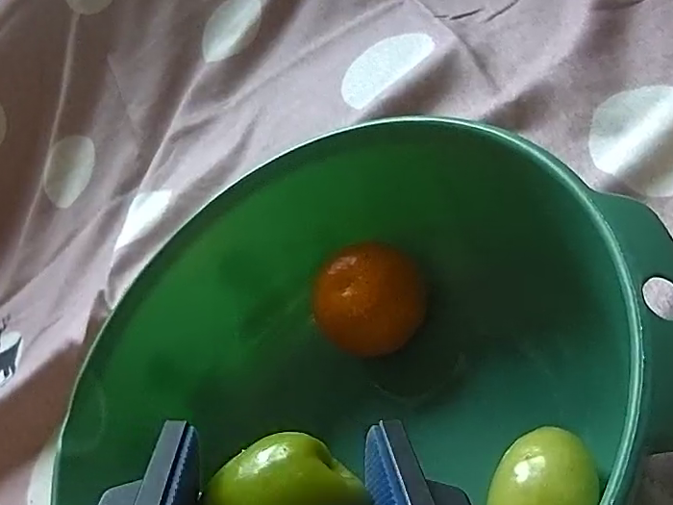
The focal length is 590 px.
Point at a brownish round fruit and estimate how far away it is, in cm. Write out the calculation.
Location: (369, 290)
Edges: (330, 259), (410, 339)
Span in the image = sqrt((410 - 330)^2 + (339 - 259)^2) = 113 px
Real span ≈ 4.4 cm
Distance = focal length * real span / span in the image = 590 * 4.4 / 113 = 23.0 cm
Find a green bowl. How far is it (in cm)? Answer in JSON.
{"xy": [539, 330], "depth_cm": 19.6}
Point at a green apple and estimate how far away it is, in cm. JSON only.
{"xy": [284, 495], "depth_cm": 10.1}
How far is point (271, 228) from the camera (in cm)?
25.0
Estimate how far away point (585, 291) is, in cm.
16.2
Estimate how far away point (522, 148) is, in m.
0.159
